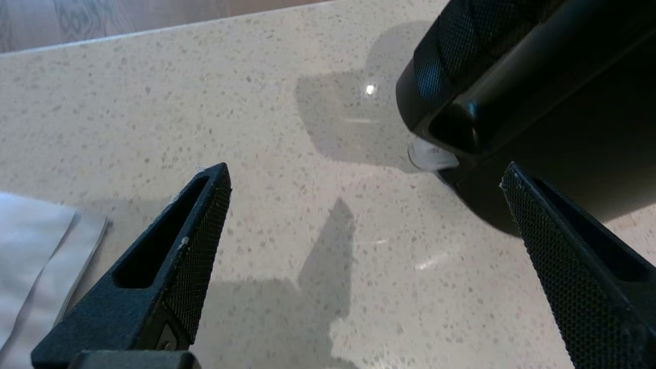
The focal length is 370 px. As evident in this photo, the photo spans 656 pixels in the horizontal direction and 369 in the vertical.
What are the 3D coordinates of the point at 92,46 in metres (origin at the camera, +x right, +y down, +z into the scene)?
(-0.157, -0.092, 0.243)

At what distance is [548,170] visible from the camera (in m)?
0.19

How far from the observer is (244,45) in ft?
0.87

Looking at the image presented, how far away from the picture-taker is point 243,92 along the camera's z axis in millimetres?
250

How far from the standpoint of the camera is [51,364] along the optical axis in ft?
0.20

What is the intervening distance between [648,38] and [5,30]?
5.260 ft

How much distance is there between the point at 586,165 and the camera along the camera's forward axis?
0.18m

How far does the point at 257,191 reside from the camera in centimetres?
22.7

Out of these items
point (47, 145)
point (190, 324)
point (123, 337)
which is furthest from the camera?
point (47, 145)

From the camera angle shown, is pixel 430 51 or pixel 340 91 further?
pixel 340 91

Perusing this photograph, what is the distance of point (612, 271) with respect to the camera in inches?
3.23

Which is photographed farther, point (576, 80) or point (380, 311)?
point (380, 311)

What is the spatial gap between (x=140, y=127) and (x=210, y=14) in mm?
1252

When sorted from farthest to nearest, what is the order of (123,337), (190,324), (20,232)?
(20,232)
(190,324)
(123,337)

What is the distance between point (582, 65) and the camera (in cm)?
14.8

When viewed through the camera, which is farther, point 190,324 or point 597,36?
point 597,36

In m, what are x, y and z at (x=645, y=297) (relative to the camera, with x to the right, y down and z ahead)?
(0.064, 0.023, 0.070)

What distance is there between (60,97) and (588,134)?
11.67 inches

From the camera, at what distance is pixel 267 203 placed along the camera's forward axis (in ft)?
0.74

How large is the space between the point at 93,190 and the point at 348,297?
16.0 cm

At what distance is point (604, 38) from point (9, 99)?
0.31 meters

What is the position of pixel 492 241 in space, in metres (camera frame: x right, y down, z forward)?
(0.112, 0.039, 0.241)

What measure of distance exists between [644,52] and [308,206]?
0.572 ft
